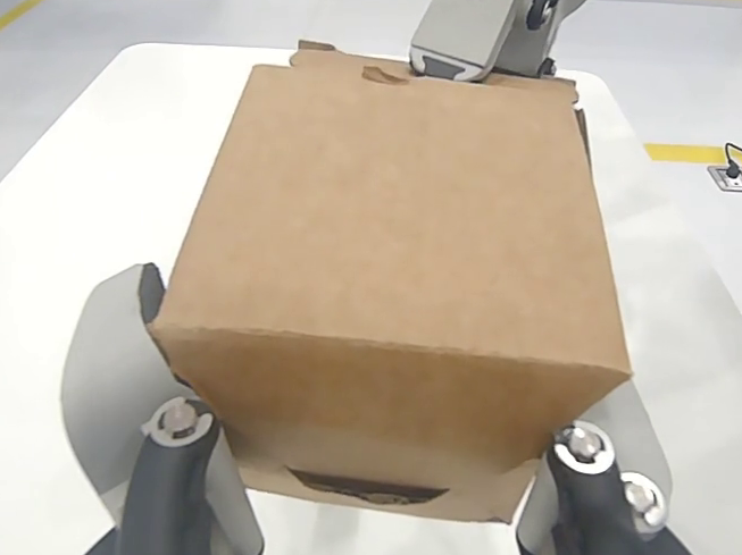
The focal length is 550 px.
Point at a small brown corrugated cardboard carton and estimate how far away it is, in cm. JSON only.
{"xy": [393, 300], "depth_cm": 8.9}
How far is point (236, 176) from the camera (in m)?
0.102
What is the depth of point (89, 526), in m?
0.266
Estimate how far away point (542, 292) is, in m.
0.092
